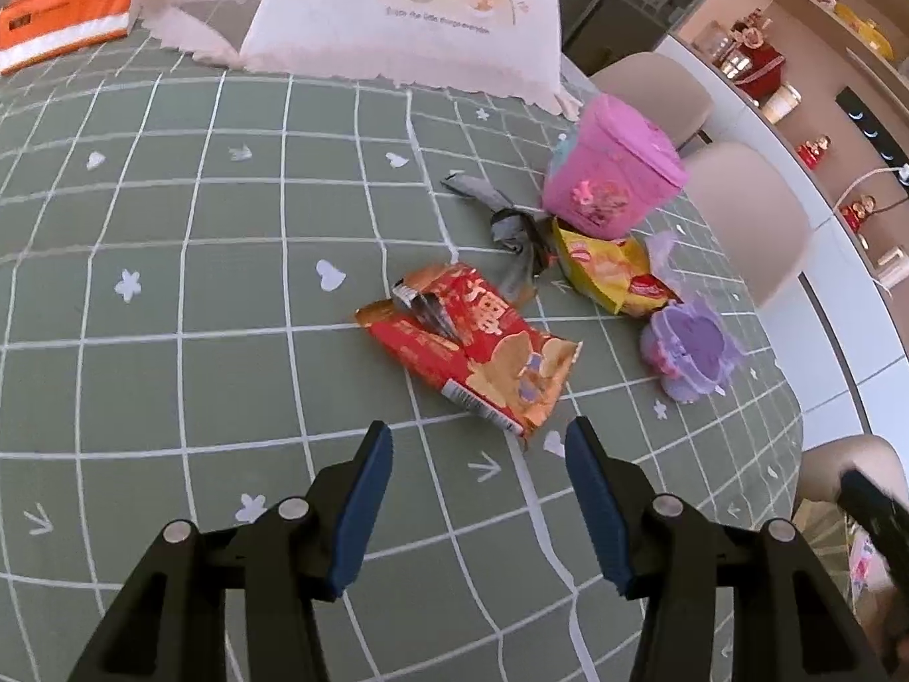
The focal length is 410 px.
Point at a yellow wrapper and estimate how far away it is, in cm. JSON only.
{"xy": [606, 273], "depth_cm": 28.2}
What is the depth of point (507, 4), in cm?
33.8
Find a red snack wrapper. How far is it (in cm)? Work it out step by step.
Location: (474, 346)
Endpoints: (394, 286), (555, 403)
Size in the image = √((555 − 394)² + (403 − 286)²) = 199 px
True size ≈ 9.6 cm
Depth = focal length × true size ÷ size in the image = 410 × 9.6 ÷ 199 = 19.8 cm
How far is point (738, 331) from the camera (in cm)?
40.4
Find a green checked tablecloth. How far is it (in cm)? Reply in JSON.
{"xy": [148, 320], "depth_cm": 14.3}
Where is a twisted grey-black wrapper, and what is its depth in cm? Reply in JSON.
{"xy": [513, 233], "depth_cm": 26.4}
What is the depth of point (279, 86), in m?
0.251
